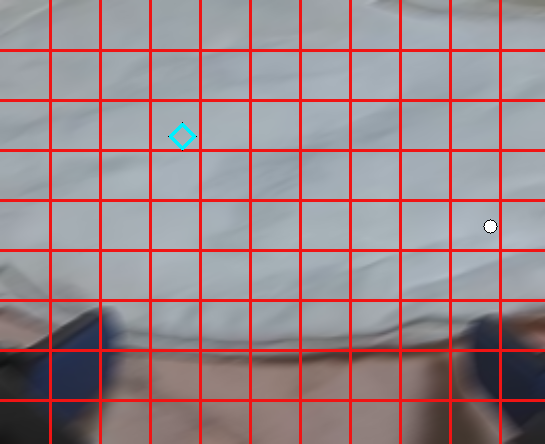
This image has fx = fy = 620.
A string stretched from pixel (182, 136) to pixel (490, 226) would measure 11.7 cm.
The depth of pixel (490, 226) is 19.2 cm.
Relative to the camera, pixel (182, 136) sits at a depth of 23.4 cm.
